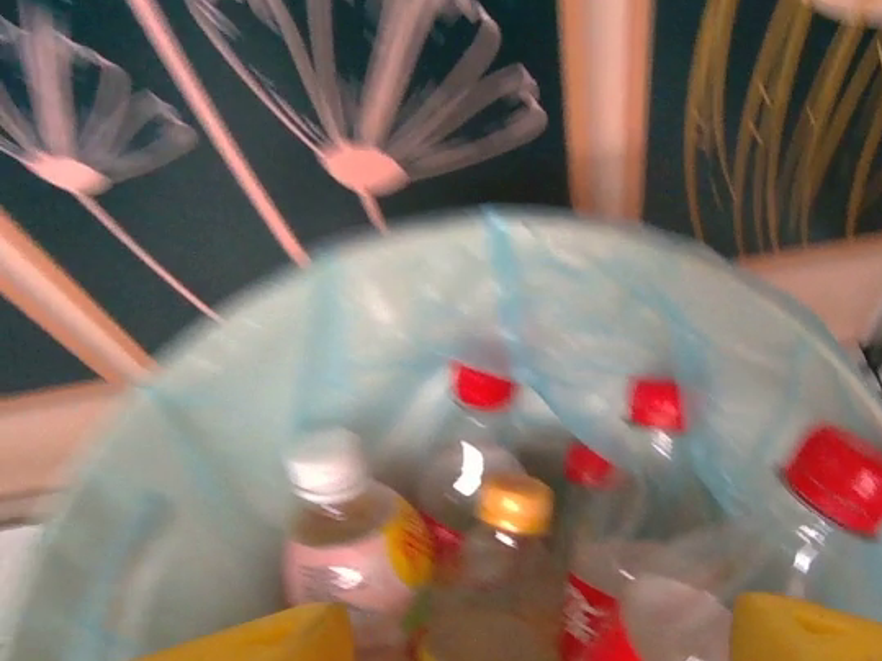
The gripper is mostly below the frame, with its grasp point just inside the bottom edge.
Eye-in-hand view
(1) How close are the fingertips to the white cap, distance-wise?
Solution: 189 millimeters
